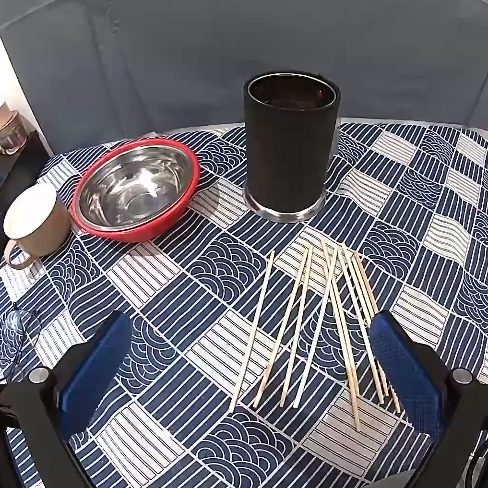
> Held at the same distance in front of a wrist camera, which would block less of the view, the red-rimmed steel bowl near column 134, row 194 or the tan mug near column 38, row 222?
the tan mug
> Which way, left or right, is the correct direction to pan the camera to centre the tan mug?
left
> Which vertical edge of the picture, left or right, is nearest to the red-rimmed steel bowl near column 134, row 194?
left
